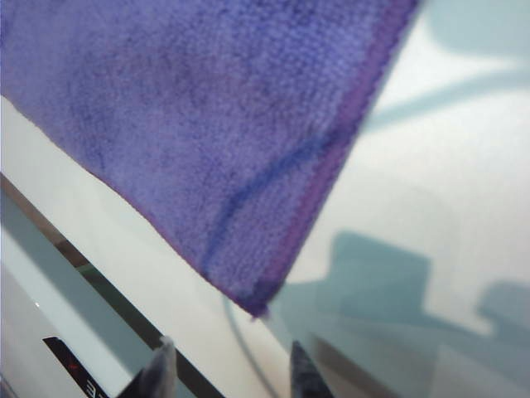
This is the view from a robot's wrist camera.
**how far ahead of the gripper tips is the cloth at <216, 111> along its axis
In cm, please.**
Around 4 centimeters.

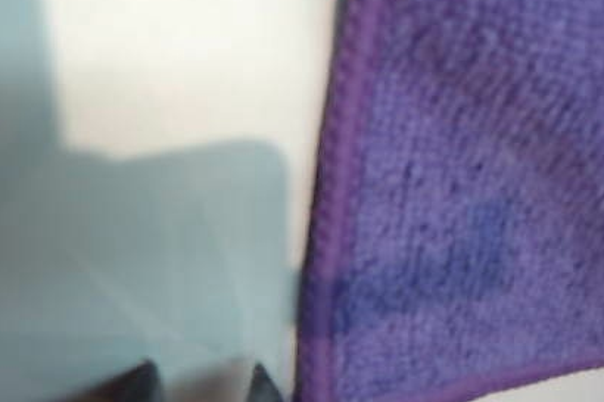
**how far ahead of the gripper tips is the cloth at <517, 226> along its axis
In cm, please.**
Around 2 centimeters.

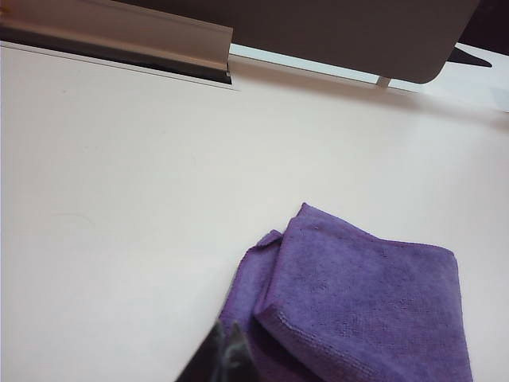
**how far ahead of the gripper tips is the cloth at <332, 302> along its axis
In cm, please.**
Around 11 centimeters.

